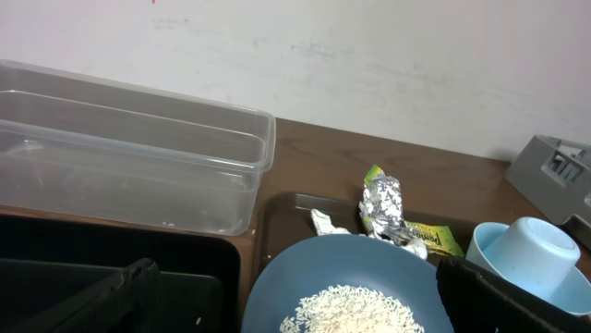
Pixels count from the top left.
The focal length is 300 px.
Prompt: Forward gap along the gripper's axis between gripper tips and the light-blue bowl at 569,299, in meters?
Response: 0.145 m.

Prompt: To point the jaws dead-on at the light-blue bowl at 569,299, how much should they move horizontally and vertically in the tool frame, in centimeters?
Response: 27.8 cm right, 18.3 cm down.

